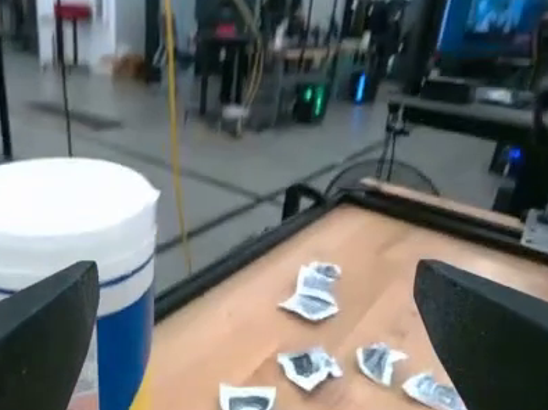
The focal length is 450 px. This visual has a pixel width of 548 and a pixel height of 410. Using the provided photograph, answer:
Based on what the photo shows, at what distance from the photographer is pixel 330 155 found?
13.559 ft

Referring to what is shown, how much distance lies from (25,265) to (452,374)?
0.167 metres

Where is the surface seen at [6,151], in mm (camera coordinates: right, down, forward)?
(-1781, -356, 2773)

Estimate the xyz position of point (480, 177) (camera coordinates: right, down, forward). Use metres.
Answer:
(1.571, -0.211, 3.685)

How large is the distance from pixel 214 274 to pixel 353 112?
18.393 ft

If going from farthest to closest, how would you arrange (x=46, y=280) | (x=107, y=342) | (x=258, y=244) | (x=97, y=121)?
(x=97, y=121) > (x=258, y=244) > (x=107, y=342) > (x=46, y=280)

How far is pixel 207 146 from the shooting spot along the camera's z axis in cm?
398.2

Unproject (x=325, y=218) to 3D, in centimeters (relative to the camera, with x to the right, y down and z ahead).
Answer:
(8.2, 2.1, 75.9)

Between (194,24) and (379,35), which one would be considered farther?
(379,35)

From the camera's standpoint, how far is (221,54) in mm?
4579

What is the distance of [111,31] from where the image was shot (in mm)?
5440

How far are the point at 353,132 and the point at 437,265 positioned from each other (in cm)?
512.3

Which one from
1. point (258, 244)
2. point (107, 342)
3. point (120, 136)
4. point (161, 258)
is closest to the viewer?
point (107, 342)

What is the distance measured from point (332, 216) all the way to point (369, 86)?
513.4 cm

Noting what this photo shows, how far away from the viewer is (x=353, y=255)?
2.144 ft

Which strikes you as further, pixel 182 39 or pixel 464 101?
pixel 182 39

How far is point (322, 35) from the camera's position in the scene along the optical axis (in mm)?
5240

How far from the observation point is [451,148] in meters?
4.437

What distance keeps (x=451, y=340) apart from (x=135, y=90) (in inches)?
227.16

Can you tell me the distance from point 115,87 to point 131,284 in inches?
224.97

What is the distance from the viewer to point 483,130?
110.3cm

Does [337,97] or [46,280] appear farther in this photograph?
[337,97]

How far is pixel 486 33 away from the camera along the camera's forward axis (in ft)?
4.089
